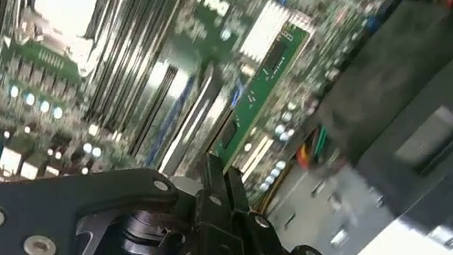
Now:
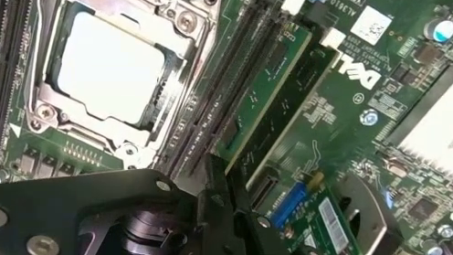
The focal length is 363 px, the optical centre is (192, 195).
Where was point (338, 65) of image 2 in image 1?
[202, 0]
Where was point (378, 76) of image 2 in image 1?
[227, 6]
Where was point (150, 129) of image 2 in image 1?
[93, 38]
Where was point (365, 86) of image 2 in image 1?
[221, 13]
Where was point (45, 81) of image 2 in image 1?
[26, 6]
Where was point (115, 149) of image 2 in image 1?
[71, 54]
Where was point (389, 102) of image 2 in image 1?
[236, 24]
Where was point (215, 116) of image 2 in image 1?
[132, 32]
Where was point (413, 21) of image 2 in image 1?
out of view
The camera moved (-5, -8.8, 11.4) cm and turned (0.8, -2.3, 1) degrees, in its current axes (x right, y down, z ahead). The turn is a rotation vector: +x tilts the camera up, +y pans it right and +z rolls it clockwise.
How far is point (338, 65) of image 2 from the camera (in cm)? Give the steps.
Same point in image 1: (202, 0)
Lens distortion: small
Corrected for the turn = (202, 0) rotated by (-0.8, 2.3, -1) degrees = (213, 6)
Shift in x = 213 − 338 = -125 px
Pixels from centre = 213 − 192 = 21 px
Depth = (focal length × move right − pixels from centre × move ahead) / shift = (363 × (-5) − 21 × 11.4) / (-125) = (-1815 − 239.4) / (-125) = -2054.4 / (-125) = 16.4 cm
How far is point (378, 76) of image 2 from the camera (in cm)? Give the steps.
Same point in image 1: (227, 6)
Lens distortion: small
Corrected for the turn = (227, 6) rotated by (-0.8, 2.3, -1) degrees = (238, 11)
Shift in x = 238 − 378 = -140 px
Pixels from centre = 238 − 192 = 46 px
Depth = (focal length × move right − pixels from centre × move ahead) / shift = (363 × (-5) − 46 × 11.4) / (-140) = (-1815 − 524.4) / (-140) = -2339.4 / (-140) = 16.7 cm
